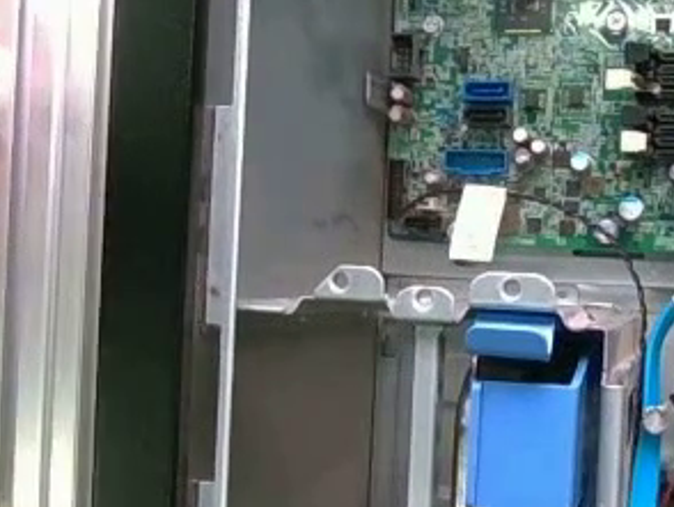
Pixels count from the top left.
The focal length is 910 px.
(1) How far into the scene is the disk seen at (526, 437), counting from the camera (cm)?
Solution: 17.5
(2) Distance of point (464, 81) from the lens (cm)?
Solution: 32.6
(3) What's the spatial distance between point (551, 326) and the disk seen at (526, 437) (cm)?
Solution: 2.2
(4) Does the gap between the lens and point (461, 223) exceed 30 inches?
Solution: No.
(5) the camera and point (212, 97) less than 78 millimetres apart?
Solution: No.
